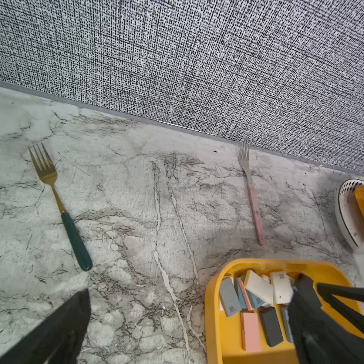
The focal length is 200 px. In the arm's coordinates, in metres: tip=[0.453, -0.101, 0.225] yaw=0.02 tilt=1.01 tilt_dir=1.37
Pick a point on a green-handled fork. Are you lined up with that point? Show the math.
Green-handled fork: pixel (63, 208)
Where the gripper would land, going straight down: (133, 303)
Gap right in the picture ≈ -0.112 m
Gap up in the picture ≈ 0.111 m
Picture right, in the arm's axes = (cos(yaw), sin(yaw)) = (cos(0.02), sin(0.02)) = (1.000, 0.020)
Picture up, in the arm's axes = (-sin(yaw), cos(yaw)) = (-0.020, 1.000)
Move = gap right × picture right + gap up × picture up = -0.112 × (1.000, 0.020) + 0.111 × (-0.020, 1.000) = (-0.114, 0.109) m
Target = tip + move = (0.453, -0.101) + (-0.114, 0.109) = (0.339, 0.008) m
Length of the move = √((-0.114)² + 0.109²) = 0.158 m
Lined up (within 0.02 m)? 0.158 ≥ 0.02, so no
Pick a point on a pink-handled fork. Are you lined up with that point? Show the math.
Pink-handled fork: pixel (252, 202)
Where the gripper would land, going straight down: (133, 303)
Gap right in the picture ≈ 0.205 m
Gap up in the picture ≈ 0.162 m
Picture right, in the arm's axes = (cos(yaw), sin(yaw)) = (cos(0.02), sin(0.02)) = (1.000, 0.020)
Picture up, in the arm's axes = (-sin(yaw), cos(yaw)) = (-0.020, 1.000)
Move = gap right × picture right + gap up × picture up = 0.205 × (1.000, 0.020) + 0.162 × (-0.020, 1.000) = (0.202, 0.166) m
Target = tip + move = (0.453, -0.101) + (0.202, 0.166) = (0.655, 0.065) m
Length of the move = √(0.202² + 0.166²) = 0.261 m
Lined up (within 0.02 m)? 0.261 ≥ 0.02, so no
